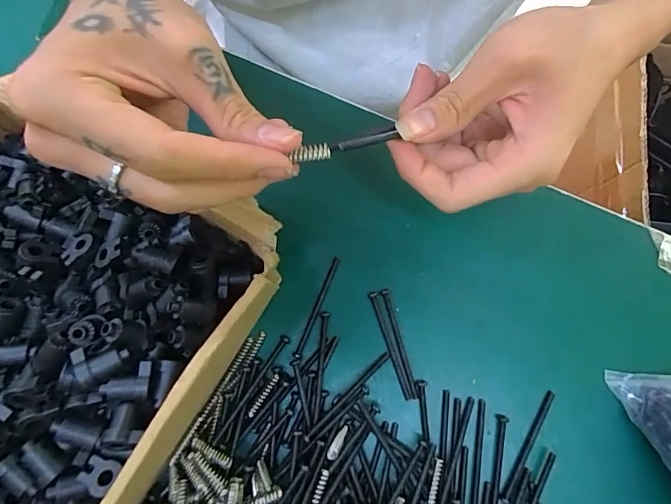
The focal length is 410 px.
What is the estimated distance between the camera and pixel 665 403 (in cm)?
20.3

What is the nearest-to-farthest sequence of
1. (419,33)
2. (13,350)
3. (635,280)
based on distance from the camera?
(13,350) < (635,280) < (419,33)

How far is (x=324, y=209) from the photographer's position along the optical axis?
0.257m

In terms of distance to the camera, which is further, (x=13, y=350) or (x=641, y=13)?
(x=13, y=350)

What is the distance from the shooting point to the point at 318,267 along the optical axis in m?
0.256

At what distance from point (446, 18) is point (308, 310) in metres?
0.227

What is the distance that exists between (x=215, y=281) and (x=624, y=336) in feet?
0.777

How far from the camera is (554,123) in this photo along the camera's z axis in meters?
0.161

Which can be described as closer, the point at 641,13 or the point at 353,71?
the point at 641,13

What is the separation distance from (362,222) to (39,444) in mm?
186

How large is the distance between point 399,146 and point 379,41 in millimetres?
190

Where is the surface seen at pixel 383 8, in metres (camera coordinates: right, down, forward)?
(0.039, -0.196, 0.308)

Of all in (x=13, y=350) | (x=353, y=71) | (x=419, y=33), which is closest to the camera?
(x=13, y=350)

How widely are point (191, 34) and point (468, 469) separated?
0.805 ft

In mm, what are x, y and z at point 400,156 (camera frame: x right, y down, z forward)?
(31, -44, 183)

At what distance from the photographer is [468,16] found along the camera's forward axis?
0.260m

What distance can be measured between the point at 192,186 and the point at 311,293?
0.118 meters

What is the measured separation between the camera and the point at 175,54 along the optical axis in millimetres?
154

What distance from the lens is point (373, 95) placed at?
1.143 ft

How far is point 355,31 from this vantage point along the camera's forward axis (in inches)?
12.91

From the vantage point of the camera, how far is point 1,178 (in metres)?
0.237

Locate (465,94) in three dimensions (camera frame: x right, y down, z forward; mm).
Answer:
(58, -70, 171)

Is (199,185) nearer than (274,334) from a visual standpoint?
Yes
